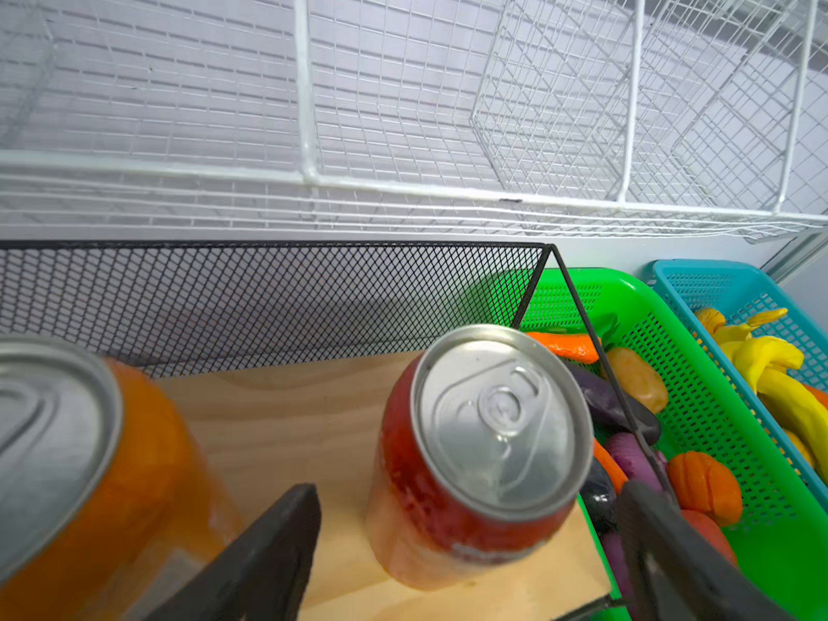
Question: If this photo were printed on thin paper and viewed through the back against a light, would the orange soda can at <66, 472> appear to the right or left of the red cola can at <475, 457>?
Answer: right

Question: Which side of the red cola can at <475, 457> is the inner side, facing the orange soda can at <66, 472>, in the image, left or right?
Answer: left

